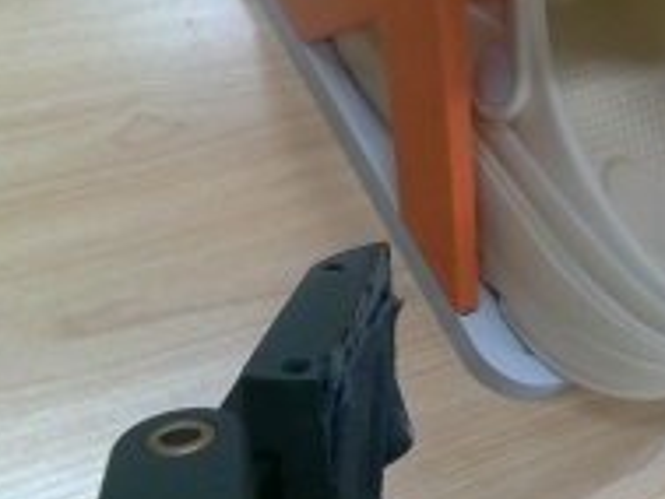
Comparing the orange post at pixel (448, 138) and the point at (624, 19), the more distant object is the point at (624, 19).
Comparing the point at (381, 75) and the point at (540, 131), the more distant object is the point at (381, 75).
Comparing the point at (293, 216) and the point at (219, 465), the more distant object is the point at (293, 216).
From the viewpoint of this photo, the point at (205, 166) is 24.9 cm away.
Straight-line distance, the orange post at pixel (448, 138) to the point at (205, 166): 8.6 cm.
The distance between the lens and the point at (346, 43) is 25.4 cm.
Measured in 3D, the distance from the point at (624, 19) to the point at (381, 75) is 8.3 cm.
